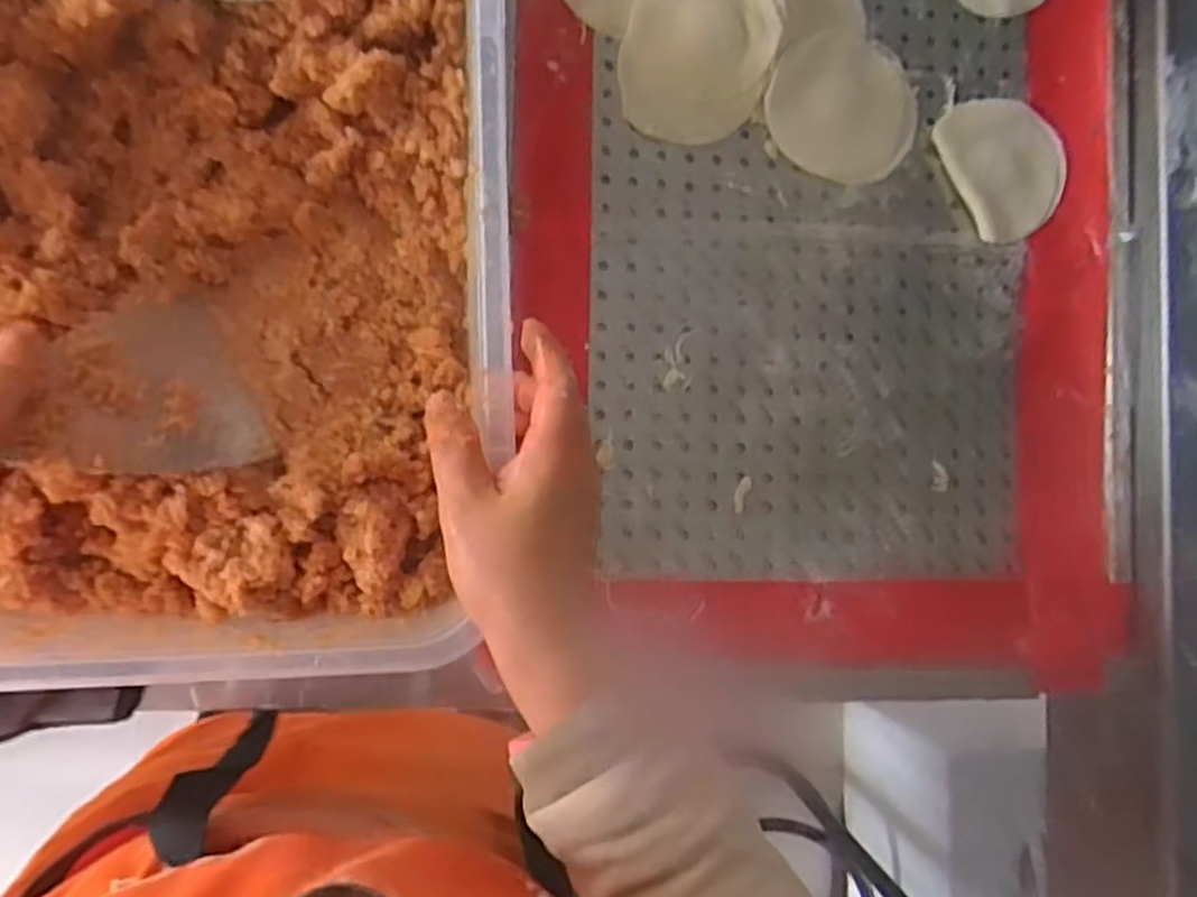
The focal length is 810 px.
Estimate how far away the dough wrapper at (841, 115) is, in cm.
48.6
